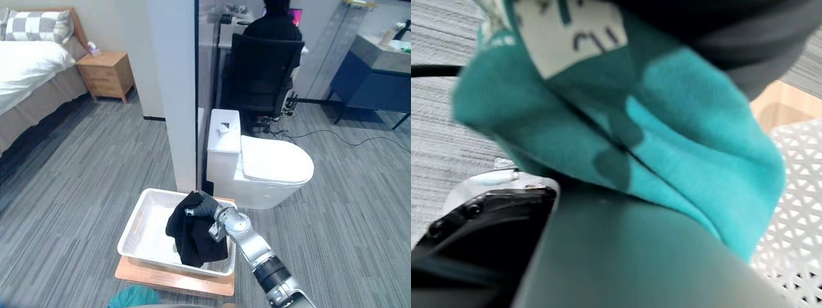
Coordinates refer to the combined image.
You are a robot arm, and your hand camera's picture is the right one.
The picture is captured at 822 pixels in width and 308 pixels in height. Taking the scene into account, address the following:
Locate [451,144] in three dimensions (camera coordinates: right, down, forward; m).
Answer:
(-0.577, -0.052, 0.656)

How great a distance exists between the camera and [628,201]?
72 mm

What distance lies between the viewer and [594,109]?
0.062m

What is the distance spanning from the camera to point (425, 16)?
2.120ft

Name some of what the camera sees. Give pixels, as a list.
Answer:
- teal cloth (667, 140)

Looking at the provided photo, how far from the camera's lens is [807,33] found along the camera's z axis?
0.201 feet

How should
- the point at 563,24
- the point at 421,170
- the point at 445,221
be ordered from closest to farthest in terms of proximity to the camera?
the point at 563,24 → the point at 445,221 → the point at 421,170

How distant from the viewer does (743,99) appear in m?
0.065

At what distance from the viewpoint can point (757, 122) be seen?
7.4 cm

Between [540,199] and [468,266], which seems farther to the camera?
[540,199]

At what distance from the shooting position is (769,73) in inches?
2.89

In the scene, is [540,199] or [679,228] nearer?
[679,228]

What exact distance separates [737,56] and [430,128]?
90.1 centimetres

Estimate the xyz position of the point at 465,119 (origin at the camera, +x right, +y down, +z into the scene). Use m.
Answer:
(-0.046, -0.012, 0.057)

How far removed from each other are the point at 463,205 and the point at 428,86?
2.577 feet

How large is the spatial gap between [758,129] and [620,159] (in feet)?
0.177

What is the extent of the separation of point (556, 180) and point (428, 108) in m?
0.859

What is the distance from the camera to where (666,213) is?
7.1cm
